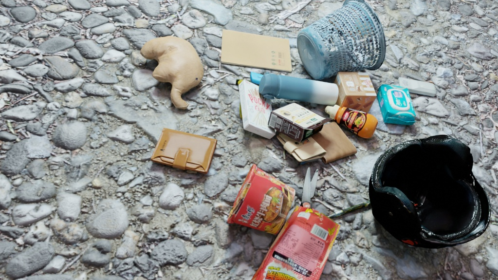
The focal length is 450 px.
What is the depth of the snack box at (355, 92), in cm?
128.0
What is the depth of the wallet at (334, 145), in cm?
118.9
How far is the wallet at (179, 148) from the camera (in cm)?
105.2
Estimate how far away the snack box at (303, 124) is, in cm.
114.7
